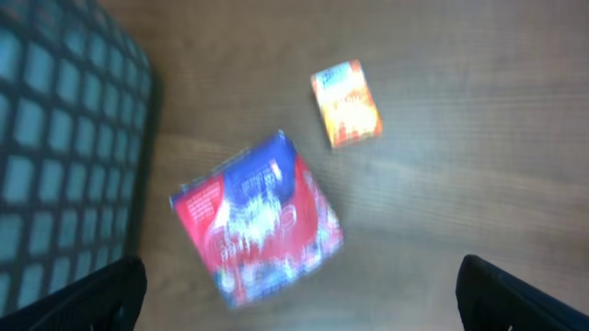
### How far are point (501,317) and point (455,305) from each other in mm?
Point (501,317) and point (455,305) are 19 millimetres apart.

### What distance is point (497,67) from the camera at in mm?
In this image, the depth of point (497,67) is roughly 310 millimetres.

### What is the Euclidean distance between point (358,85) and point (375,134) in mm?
The distance separating point (358,85) and point (375,134) is roughly 57 millimetres.

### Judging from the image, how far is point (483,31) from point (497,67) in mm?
The distance of point (483,31) from point (497,67) is about 42 millimetres.

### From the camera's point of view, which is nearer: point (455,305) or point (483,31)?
Between point (455,305) and point (483,31), the one more in the foreground is point (455,305).

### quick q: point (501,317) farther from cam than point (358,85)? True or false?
False.

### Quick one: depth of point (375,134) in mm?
Judging by eye, point (375,134) is 321 millimetres from the camera.

